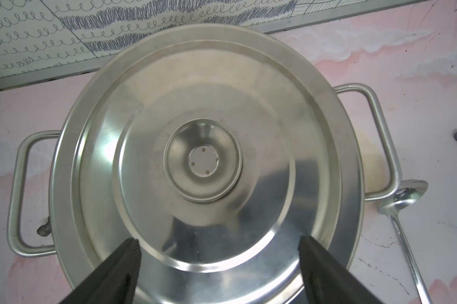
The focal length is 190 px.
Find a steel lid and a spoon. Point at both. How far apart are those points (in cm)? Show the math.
Steel lid: at (208, 159), depth ≈ 15.3 cm
Spoon: at (413, 188), depth ≈ 28.3 cm
Offset across the image ≈ 29.8 cm
Depth offset = 28.3 - 15.3 = 13.0 cm
Total distance = √(offset across the image² + depth offset²) = √(29.8² + 13.0²) = 32.5 cm
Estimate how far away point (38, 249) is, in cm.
15.3
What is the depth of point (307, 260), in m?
0.09
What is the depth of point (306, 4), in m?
0.39
